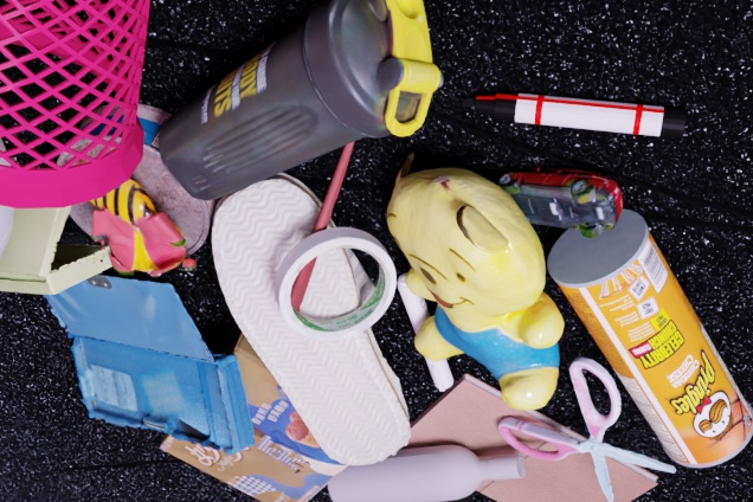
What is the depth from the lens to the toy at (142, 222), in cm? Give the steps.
Opposite edges: (129, 179), (190, 268)
Physical span across the view ≈ 8.4 cm
Apparent span = sqrt((190 - 129)^2 + (268 - 179)^2) = 108 px
Focal length ≈ 1090 px
Depth = focal length * physical span / apparent span = 1090 * 8.4 / 108 = 84.8 cm
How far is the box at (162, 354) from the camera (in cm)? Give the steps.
Opposite edges: (48, 297), (253, 442)
Physical span across the view ≈ 22.7 cm
Apparent span = sqrt((253 - 48)^2 + (442 - 297)^2) = 251 px
Depth = focal length * physical span / apparent span = 1090 * 22.7 / 251 = 98.6 cm
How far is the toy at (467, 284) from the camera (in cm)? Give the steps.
Opposite edges: (454, 167), (510, 407)
Physical span across the view ≈ 18.1 cm
Apparent span = sqrt((510 - 454)^2 + (407 - 167)^2) = 246 px
Depth = focal length * physical span / apparent span = 1090 * 18.1 / 246 = 80.2 cm
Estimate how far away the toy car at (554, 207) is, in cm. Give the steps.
Opposite edges: (499, 183), (621, 212)
Physical span across the view ≈ 8.9 cm
Apparent span = sqrt((621 - 499)^2 + (212 - 183)^2) = 125 px
Depth = focal length * physical span / apparent span = 1090 * 8.9 / 125 = 77.6 cm
